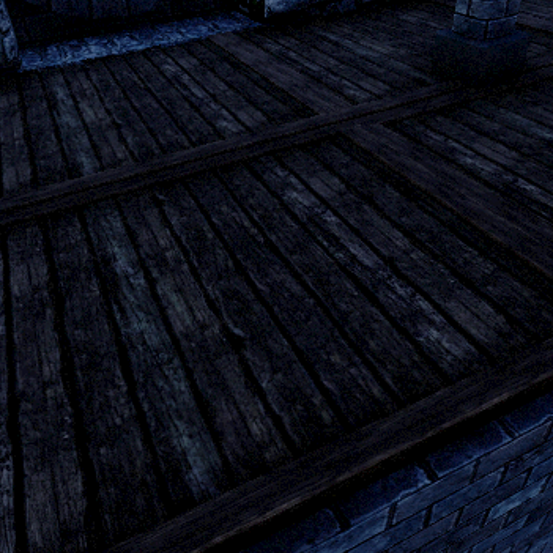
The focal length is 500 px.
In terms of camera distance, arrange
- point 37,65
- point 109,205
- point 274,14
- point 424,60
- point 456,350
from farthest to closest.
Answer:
point 274,14, point 37,65, point 424,60, point 109,205, point 456,350

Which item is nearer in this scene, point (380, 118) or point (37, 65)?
point (380, 118)

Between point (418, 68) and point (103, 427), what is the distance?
13.7ft

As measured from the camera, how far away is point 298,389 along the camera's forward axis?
6.79ft

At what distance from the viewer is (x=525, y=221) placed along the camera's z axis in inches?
109

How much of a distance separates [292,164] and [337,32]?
3065mm

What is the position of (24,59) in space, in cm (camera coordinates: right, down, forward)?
(-288, -248, 530)

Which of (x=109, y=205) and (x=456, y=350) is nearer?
(x=456, y=350)

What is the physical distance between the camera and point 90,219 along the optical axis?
2981mm

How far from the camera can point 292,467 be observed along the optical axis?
1.81 metres

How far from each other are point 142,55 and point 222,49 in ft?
2.97

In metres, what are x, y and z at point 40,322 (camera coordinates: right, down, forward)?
(-1.13, 0.21, 2.37)

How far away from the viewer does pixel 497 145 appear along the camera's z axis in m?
3.47

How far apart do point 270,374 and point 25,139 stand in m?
3.03

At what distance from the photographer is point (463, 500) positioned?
2.20 m

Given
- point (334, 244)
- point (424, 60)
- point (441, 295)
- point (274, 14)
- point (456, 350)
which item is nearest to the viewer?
point (456, 350)

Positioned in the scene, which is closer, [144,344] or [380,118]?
[144,344]

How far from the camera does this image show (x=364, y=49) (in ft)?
16.6

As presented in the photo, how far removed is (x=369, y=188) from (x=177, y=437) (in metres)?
1.91

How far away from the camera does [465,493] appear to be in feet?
7.10

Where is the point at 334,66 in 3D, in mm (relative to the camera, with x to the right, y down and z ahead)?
(558, -2048, 4722)

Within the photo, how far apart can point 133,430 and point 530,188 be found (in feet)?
8.47

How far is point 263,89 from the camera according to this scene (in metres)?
4.41
